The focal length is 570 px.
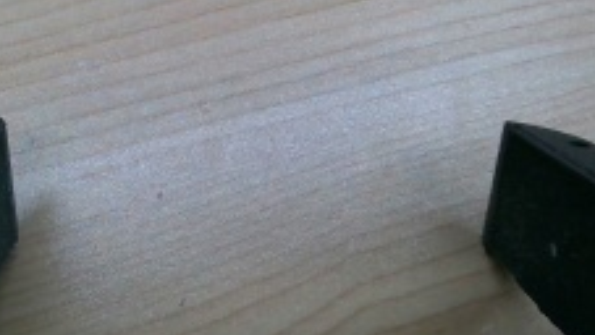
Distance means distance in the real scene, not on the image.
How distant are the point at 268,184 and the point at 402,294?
0.101 ft

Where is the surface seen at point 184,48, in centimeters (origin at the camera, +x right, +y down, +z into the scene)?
(-2.4, -2.6, 11.9)

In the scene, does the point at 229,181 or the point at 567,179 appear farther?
the point at 229,181

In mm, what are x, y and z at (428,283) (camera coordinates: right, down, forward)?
(23, 21, 110)

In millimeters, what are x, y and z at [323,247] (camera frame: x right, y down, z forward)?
(4, 14, 109)

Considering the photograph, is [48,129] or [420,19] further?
[420,19]

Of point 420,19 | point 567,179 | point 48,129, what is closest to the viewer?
point 567,179

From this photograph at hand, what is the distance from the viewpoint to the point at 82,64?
113 millimetres

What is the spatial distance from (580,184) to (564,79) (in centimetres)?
5.9

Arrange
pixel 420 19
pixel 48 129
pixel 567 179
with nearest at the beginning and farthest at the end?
1. pixel 567 179
2. pixel 48 129
3. pixel 420 19

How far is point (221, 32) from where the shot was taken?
122 millimetres

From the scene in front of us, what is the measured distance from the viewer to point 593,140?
4.99 inches

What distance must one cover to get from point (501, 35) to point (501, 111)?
0.019 meters

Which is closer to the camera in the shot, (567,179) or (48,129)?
(567,179)

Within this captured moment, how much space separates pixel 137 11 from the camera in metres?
0.120

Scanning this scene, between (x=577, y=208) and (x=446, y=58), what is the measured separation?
0.056m

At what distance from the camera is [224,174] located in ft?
0.362

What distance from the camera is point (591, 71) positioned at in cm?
13.3

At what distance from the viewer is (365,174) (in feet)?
0.378

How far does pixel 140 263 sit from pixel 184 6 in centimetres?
5.8

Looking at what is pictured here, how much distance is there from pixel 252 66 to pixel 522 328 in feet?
0.227

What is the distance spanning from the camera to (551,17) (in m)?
0.137

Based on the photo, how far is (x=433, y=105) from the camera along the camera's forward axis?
0.124 meters
